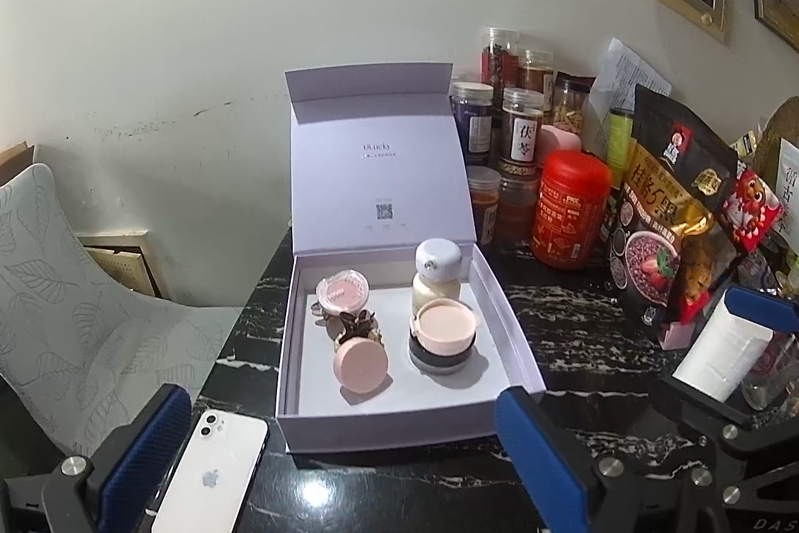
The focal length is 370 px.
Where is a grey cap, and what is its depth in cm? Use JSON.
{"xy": [437, 269], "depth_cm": 37.2}
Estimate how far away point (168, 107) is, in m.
0.648
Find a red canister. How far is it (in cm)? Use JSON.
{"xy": [569, 208], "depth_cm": 41.8}
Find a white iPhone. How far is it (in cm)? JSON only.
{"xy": [210, 484], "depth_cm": 27.1}
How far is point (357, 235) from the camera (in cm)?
44.6
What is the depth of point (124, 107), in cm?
65.9
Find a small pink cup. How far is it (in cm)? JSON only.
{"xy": [340, 292], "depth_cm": 39.5}
